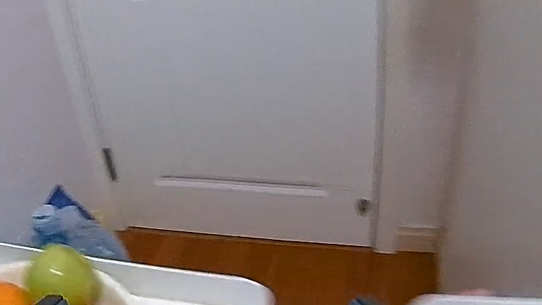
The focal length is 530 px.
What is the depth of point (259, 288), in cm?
36.2
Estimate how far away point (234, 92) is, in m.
1.240
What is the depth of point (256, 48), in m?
1.154
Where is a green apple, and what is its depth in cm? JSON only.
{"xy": [59, 269], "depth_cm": 34.8}
